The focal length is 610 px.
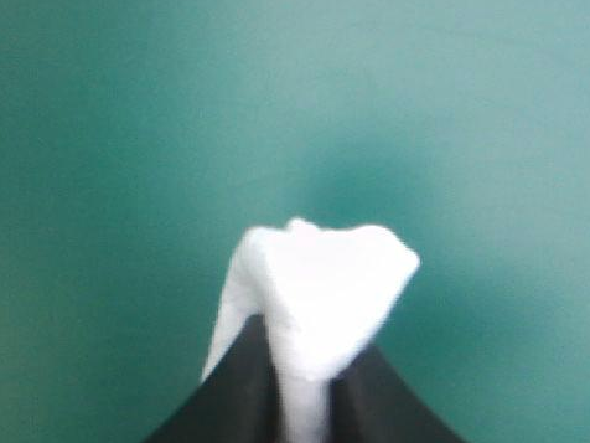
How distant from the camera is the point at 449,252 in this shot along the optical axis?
0.536 ft

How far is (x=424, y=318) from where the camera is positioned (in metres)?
0.166

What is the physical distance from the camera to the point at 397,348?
16.7 centimetres

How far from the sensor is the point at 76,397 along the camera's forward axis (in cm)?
18.1

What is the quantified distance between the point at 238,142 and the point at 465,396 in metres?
0.092

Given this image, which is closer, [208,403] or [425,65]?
[208,403]

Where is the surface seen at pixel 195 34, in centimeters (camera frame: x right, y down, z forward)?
(-2.7, -5.2, 16.7)

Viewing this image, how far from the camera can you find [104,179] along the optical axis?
17.4 cm

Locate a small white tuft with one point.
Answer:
(321, 282)

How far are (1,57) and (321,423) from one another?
139 millimetres

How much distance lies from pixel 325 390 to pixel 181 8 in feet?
0.375

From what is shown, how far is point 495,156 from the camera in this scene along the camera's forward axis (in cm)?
16.0

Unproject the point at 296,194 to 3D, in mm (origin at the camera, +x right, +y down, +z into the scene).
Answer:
(1, -7, 167)

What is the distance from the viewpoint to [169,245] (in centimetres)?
17.3

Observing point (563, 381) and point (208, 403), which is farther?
point (563, 381)

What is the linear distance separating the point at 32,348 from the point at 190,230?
0.193 feet

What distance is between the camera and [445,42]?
0.159 m

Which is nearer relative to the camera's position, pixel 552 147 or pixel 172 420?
pixel 172 420
